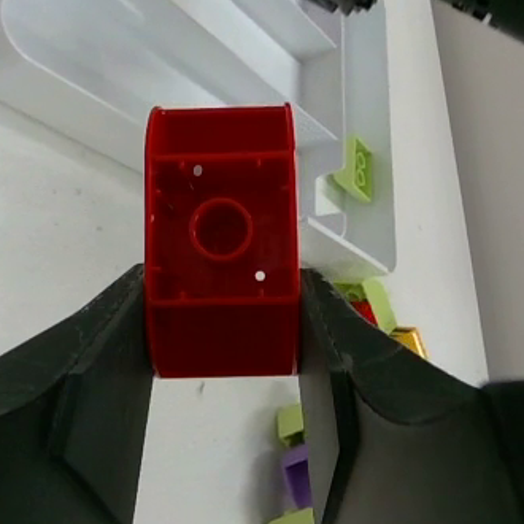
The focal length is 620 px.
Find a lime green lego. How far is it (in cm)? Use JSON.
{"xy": [358, 170], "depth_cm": 49.4}
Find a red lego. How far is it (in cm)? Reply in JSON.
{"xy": [219, 164], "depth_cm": 13.3}
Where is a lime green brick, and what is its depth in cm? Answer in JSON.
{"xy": [283, 418], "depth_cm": 38.0}
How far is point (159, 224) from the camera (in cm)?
13.4
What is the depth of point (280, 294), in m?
0.130
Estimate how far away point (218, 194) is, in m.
0.137
